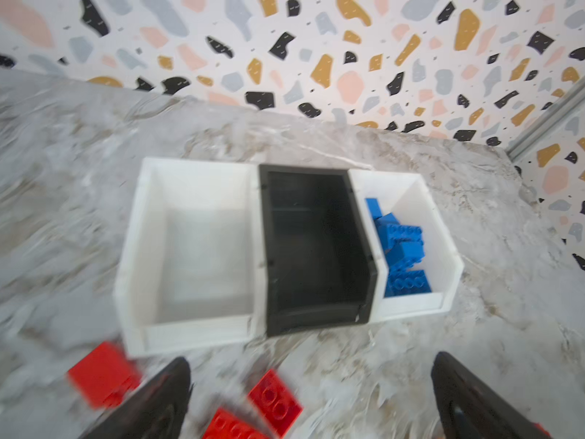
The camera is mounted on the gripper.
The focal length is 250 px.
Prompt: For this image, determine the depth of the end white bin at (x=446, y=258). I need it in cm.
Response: 30.1 cm

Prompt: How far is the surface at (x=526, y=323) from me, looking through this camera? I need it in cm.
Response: 35.3 cm

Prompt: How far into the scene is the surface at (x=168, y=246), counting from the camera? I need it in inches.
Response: 12.2 in

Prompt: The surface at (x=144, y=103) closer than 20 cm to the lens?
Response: no

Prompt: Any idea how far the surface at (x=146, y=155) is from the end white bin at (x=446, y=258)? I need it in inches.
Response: 17.2 in

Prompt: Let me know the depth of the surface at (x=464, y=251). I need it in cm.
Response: 40.4 cm

